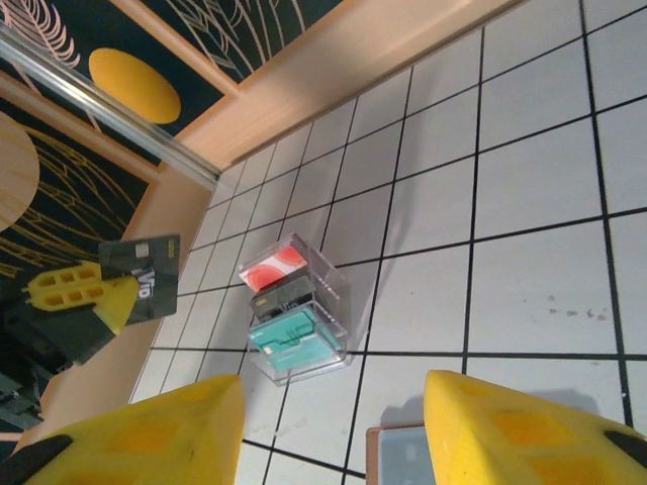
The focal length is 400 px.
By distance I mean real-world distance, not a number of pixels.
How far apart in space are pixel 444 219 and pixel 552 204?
0.315ft

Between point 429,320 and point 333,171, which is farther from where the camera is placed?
point 333,171

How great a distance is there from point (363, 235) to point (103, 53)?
606 mm

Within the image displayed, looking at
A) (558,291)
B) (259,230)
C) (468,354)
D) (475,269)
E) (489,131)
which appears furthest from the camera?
(259,230)

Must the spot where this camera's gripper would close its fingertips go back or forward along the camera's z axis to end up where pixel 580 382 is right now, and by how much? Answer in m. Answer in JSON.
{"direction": "forward", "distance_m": 0.153}

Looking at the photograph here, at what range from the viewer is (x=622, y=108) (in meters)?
0.31

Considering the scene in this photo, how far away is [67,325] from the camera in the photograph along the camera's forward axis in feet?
0.83

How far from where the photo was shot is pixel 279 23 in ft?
1.91

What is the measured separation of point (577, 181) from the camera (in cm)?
30.7

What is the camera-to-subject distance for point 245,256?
2.069 ft

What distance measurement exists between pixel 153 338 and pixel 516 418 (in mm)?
780

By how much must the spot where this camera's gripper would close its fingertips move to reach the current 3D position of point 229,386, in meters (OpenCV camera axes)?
(-0.022, -0.005, -0.010)

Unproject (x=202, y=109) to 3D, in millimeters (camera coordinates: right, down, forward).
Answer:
(-237, -270, 782)

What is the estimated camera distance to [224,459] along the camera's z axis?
0.263 feet

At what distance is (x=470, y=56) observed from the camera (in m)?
0.47

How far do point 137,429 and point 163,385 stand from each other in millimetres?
623

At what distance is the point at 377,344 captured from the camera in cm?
37.1

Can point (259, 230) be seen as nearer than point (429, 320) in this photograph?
No

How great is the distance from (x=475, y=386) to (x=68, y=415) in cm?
80.6

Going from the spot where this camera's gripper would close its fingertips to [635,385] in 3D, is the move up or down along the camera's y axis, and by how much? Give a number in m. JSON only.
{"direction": "down", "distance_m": 0.045}

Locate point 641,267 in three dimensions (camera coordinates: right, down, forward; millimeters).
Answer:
(203, 13, 252)

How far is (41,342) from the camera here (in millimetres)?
249

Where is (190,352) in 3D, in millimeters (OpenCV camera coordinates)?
(-204, 162, 613)

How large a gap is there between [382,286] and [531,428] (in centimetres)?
33.1

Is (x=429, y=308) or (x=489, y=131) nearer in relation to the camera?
(x=429, y=308)

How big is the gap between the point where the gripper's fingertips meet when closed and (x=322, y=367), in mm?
316

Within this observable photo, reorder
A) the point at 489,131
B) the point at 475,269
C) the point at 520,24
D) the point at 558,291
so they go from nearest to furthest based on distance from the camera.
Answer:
the point at 558,291
the point at 475,269
the point at 489,131
the point at 520,24
